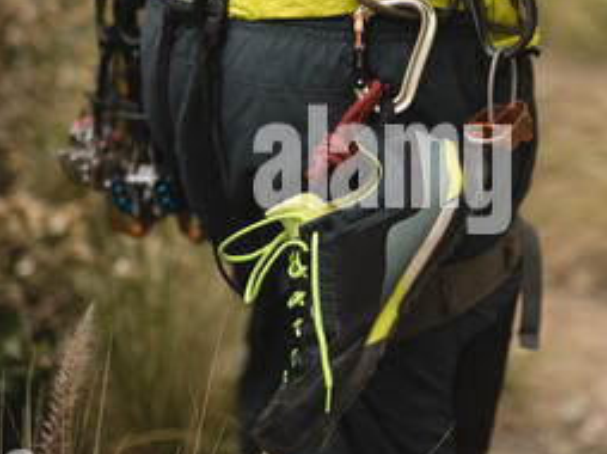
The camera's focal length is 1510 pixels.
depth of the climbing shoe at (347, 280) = 1.137 metres
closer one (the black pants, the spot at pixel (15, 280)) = the black pants
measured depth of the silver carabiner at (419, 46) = 1.175 metres
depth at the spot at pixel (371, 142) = 1.158 metres
